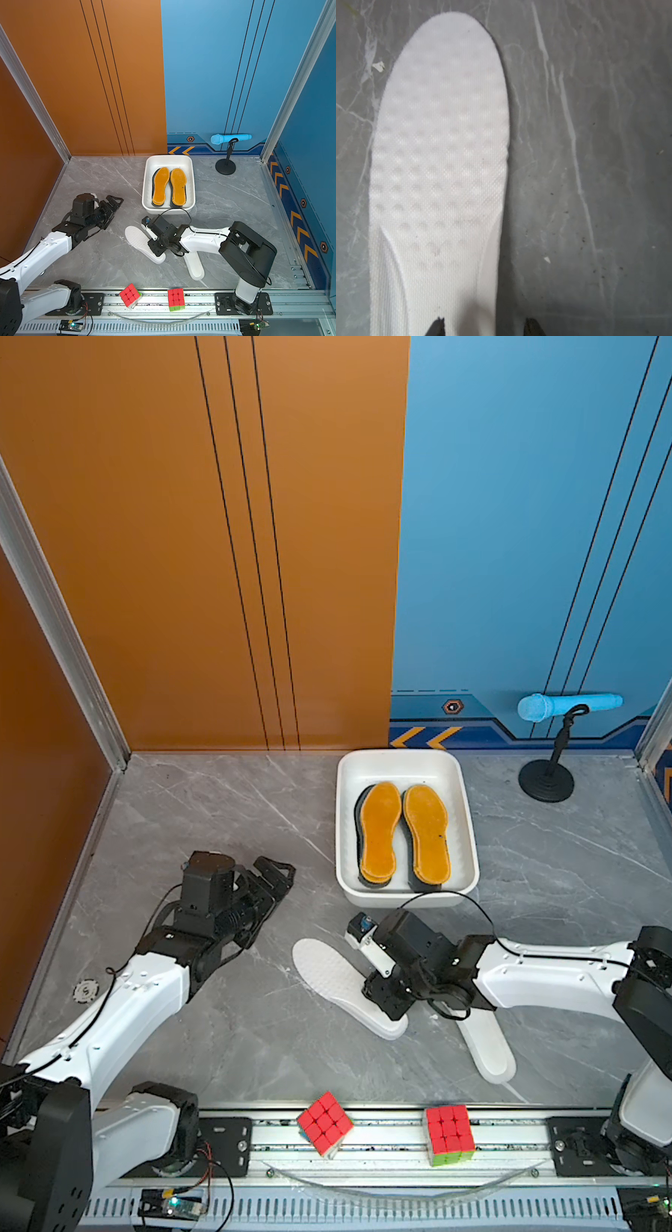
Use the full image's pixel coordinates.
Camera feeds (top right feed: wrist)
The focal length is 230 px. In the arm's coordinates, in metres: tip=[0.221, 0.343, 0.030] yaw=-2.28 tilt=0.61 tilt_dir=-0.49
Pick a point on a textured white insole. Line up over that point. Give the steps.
Textured white insole: at (440, 160)
Going straight down, the gripper lands at: (490, 321)
Error right in the picture ≈ -0.026 m
Error up in the picture ≈ 0.074 m
Picture right, in the arm's axes = (cos(yaw), sin(yaw)) = (cos(-2.28), sin(-2.28)) = (-0.651, -0.759)
Picture up, in the arm's axes = (-sin(yaw), cos(yaw)) = (0.759, -0.651)
Move = error right × picture right + error up × picture up = -0.026 × (-0.651, -0.759) + 0.074 × (0.759, -0.651) = (0.073, -0.028) m
New position = tip + move = (0.221, 0.343) + (0.073, -0.028) = (0.294, 0.315) m
Length of the move = √(0.073² + (-0.028)²) = 0.078 m
Lined up to begin with (within 0.02 m)? 0.078 ≥ 0.02, so no
